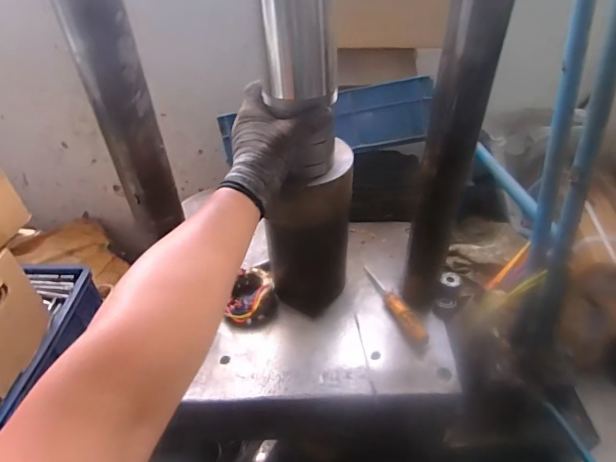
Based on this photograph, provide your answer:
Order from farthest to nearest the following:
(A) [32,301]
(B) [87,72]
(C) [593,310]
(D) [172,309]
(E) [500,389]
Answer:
(C) [593,310]
(A) [32,301]
(E) [500,389]
(B) [87,72]
(D) [172,309]

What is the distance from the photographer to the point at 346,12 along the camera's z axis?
815 millimetres

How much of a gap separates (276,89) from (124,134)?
181 mm

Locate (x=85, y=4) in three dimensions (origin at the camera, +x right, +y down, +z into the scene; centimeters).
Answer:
(-21.2, -21.8, 41.9)

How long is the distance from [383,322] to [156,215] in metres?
0.38

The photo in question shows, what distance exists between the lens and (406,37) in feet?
2.74

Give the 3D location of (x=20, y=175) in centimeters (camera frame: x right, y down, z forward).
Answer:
(-79.3, -15.5, 122.6)

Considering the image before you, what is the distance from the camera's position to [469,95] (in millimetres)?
462

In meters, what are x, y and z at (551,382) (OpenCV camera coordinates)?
(0.409, 0.254, 0.661)

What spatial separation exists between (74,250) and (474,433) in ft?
3.51

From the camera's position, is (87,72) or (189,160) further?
(189,160)

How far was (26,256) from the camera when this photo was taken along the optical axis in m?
1.17

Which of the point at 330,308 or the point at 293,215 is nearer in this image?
the point at 293,215

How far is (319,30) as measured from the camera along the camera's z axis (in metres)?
0.44

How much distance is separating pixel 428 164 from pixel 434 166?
0.01m

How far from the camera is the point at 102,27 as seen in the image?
429mm

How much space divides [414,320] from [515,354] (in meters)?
0.20

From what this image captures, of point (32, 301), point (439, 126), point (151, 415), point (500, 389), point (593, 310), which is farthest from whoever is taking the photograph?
point (593, 310)

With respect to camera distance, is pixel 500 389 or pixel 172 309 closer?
pixel 172 309

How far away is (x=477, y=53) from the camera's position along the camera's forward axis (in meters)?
0.43

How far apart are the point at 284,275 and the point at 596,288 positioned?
0.81 meters

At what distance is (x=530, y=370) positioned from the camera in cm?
65.4

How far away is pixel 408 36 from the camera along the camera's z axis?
834 millimetres
